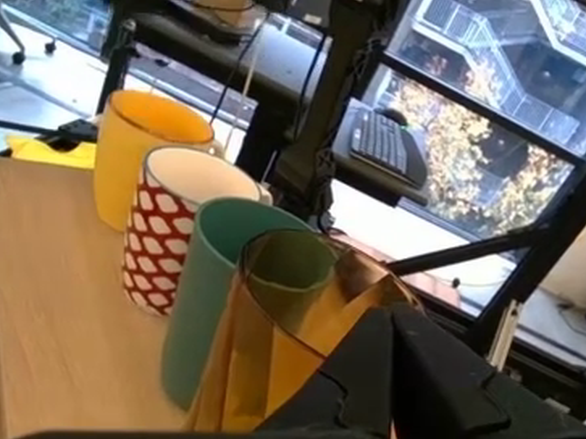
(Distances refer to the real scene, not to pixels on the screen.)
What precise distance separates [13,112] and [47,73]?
57.6 cm

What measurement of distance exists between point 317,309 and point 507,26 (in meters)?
3.297

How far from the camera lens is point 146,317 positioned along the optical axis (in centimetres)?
39.0

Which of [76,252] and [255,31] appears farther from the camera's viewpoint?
[255,31]

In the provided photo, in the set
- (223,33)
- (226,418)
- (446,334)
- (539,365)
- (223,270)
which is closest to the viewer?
(446,334)

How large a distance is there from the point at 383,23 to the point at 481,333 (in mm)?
492

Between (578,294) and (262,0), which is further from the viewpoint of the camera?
(578,294)

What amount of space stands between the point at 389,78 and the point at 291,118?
2344 mm

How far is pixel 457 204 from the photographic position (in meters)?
3.448

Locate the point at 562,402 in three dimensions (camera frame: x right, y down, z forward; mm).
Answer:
(454, 309, 830)

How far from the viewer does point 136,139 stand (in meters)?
0.428

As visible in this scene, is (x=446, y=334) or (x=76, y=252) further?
(x=76, y=252)

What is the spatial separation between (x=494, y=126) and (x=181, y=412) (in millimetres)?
3270

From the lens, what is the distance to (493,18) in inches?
120.43

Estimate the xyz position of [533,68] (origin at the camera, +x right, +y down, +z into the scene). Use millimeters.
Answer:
(1461, -915, 3095)

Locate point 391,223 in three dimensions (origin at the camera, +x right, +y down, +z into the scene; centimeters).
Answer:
(21.6, 0.9, 112.6)

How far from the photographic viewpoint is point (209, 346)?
1.002 ft

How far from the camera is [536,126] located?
10.492 ft

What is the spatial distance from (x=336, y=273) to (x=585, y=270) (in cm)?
340.9

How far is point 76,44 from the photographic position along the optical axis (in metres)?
3.526

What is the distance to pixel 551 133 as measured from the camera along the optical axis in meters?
3.192

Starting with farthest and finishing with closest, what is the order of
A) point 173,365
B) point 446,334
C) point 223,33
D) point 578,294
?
point 578,294 → point 223,33 → point 173,365 → point 446,334

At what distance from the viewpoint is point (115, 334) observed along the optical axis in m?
0.362
